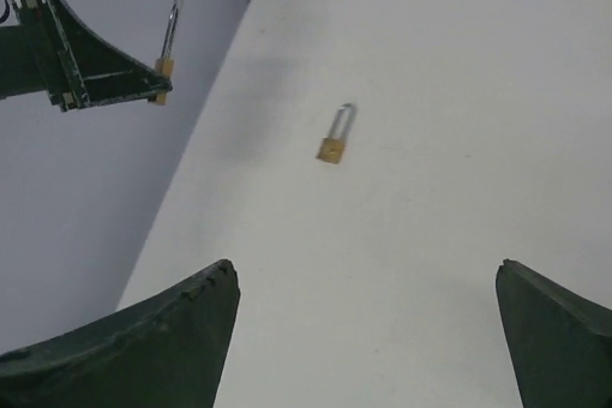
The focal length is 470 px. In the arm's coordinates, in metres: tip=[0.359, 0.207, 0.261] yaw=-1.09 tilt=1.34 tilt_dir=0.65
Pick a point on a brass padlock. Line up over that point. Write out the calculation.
Brass padlock: at (335, 144)
Spot straight below the gripper: (569, 349)
Gap right in the image ≈ -0.215 m
Gap up in the image ≈ 0.241 m
Image right, in the arm's axes = (cos(yaw), sin(yaw)) = (cos(-1.09), sin(-1.09)) = (0.462, -0.887)
Image up, in the arm's axes = (-sin(yaw), cos(yaw)) = (0.887, 0.462)
Move = gap right * image right + gap up * image up = -0.215 * (0.462, -0.887) + 0.241 * (0.887, 0.462) = (0.114, 0.302) m
Target = tip + move = (0.359, 0.207) + (0.114, 0.302) = (0.473, 0.509) m
Length of the move = sqrt(0.114^2 + 0.302^2) = 0.323 m
Lined up before moving (within 0.02 m)? 0.323 >= 0.02, so no
